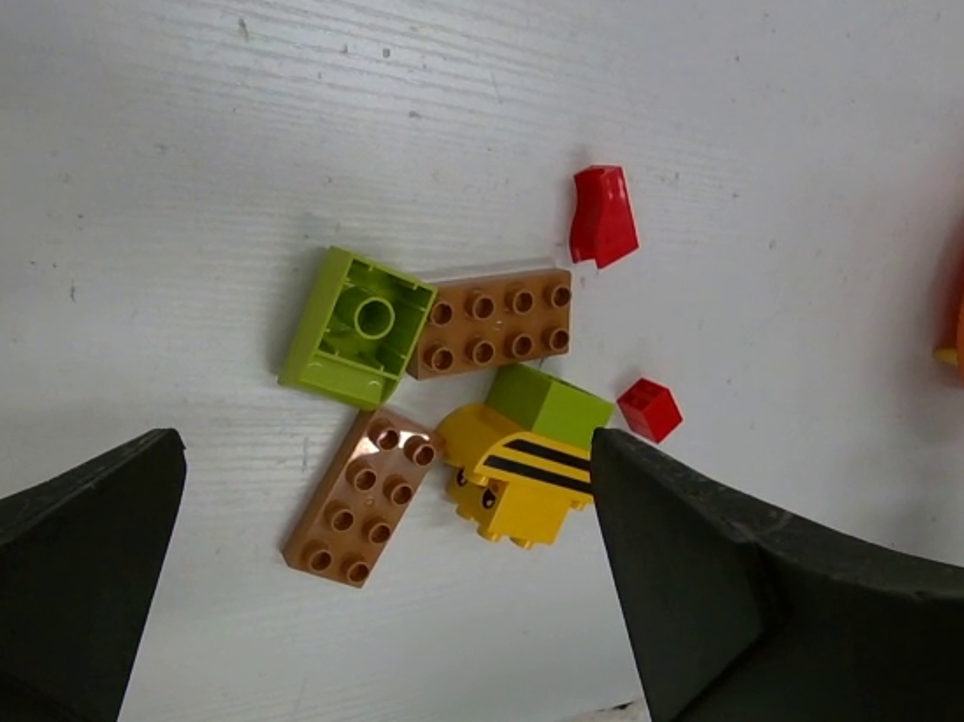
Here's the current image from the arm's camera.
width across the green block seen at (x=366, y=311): 3.5 cm.
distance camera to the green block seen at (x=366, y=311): 21.6 cm.
